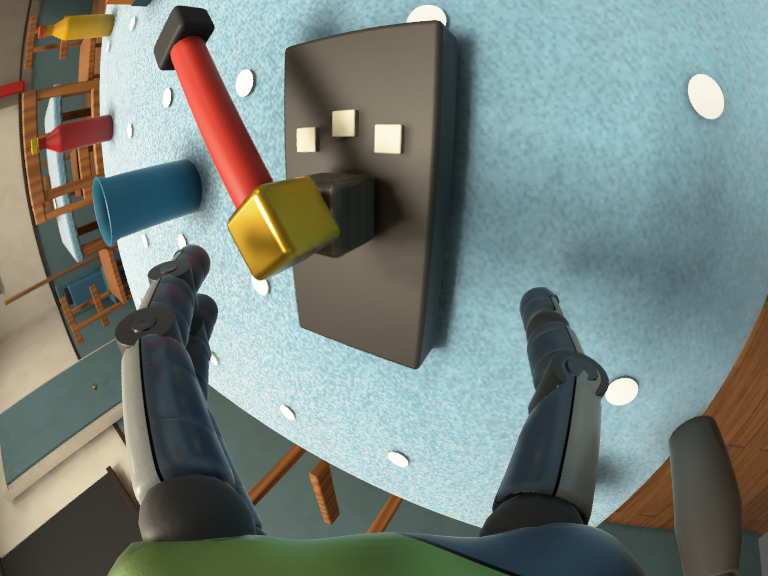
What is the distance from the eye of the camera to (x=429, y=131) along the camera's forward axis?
0.148 m

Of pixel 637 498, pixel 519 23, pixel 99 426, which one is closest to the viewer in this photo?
pixel 519 23

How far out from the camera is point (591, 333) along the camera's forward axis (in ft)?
0.579

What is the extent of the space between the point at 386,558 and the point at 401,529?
1683mm

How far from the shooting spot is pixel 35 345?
2.064 m

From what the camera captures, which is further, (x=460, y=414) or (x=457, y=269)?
(x=460, y=414)

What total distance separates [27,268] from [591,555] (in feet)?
17.344

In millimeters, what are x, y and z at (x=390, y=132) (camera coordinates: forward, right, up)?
(153, 3, 82)

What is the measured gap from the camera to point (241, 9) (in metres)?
0.194

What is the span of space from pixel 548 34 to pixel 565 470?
0.651 feet

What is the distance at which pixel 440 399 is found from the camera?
0.261 m

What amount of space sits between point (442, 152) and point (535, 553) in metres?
0.170

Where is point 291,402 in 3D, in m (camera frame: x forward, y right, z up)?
(0.391, -0.123, -0.152)

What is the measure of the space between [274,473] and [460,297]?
921mm

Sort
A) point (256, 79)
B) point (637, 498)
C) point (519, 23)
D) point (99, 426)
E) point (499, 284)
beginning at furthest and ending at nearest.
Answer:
point (99, 426)
point (637, 498)
point (256, 79)
point (499, 284)
point (519, 23)

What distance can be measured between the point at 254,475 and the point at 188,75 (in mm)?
1890

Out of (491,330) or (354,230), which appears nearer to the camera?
(354,230)

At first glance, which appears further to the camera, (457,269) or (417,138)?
(457,269)

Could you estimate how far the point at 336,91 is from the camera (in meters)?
0.161

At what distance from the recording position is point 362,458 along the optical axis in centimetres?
36.7

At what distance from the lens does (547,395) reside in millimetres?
79

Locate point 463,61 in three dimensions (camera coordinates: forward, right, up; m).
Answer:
(0.150, 0.047, 0.133)

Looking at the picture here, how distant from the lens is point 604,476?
0.680 feet
